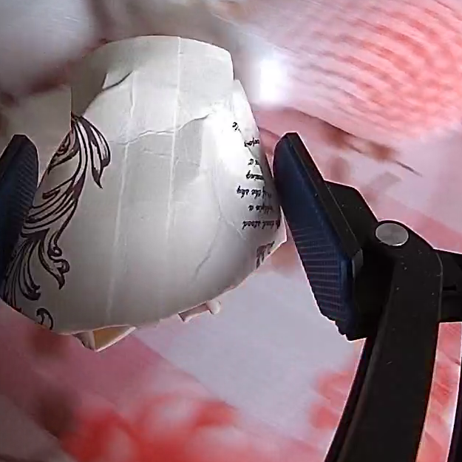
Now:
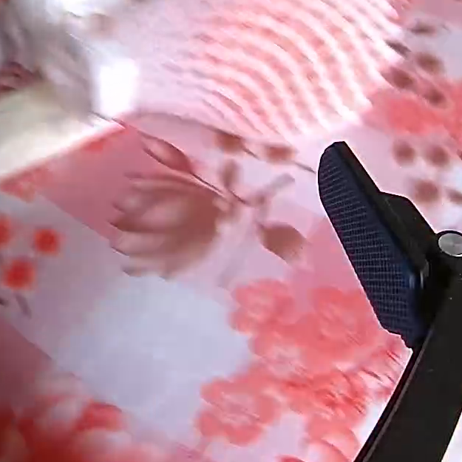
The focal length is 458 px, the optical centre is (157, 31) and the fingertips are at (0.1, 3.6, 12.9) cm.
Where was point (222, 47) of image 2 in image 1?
[361, 48]
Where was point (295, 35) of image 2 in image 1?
[426, 42]
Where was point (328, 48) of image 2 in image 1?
[452, 57]
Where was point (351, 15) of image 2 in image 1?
out of view
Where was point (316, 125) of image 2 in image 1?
[430, 129]
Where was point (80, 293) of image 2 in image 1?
[194, 287]
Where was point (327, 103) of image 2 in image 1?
[443, 110]
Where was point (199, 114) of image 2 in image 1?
[321, 109]
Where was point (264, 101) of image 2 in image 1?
[388, 103]
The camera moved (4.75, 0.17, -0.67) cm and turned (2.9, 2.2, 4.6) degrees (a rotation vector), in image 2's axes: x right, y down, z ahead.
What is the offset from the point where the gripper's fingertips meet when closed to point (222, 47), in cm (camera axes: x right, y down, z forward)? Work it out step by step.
Match in image 1: (361, 48)
Lens distortion: too large to triangulate
Depth by eye ~ 16.5 cm
Right of the camera = (x - centre x) * depth / focal length = (222 - 157) * 16.5 / 458 = 2.3 cm
Down from the camera = (y - centre y) * depth / focal length = (47 - 31) * 16.5 / 458 = 0.6 cm
From the fingertips = (right, down, depth) - fingertips = (2.3, 0.6, 16.5) - (0.1, 3.6, 12.9) = (2.2, -3.0, 3.6) cm
Would closing now pinch that exact spot? no
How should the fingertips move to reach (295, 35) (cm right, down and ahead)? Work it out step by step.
Match in image 1: (426, 42)
Lens distortion: too large to triangulate
Depth by eye ~ 16.3 cm
Right of the camera ~ 5.1 cm
Down from the camera ~ 0.1 cm
From the fingertips = (right, down, depth) - fingertips = (5.1, 0.1, 16.3) - (0.1, 3.6, 12.9) = (5.0, -3.5, 3.4) cm
Would closing now pinch that exact spot? no
